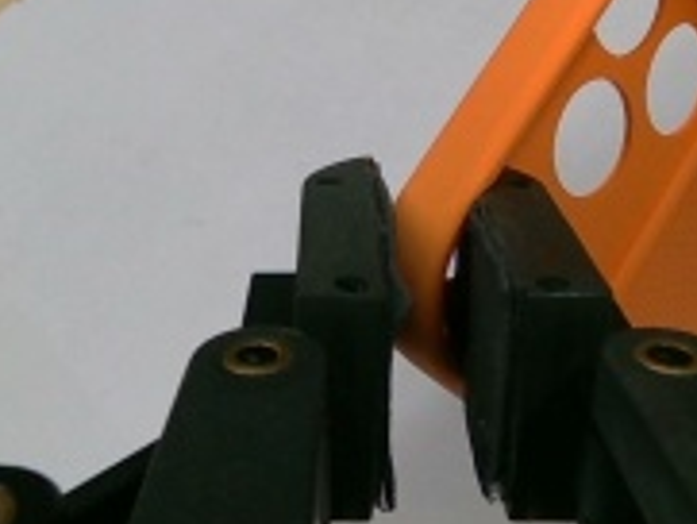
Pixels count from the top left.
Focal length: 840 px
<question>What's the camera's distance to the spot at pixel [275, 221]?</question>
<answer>0.308 metres</answer>
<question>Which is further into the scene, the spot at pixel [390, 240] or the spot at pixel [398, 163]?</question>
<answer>the spot at pixel [398, 163]</answer>
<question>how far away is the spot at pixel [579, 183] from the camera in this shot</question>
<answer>0.288 metres</answer>
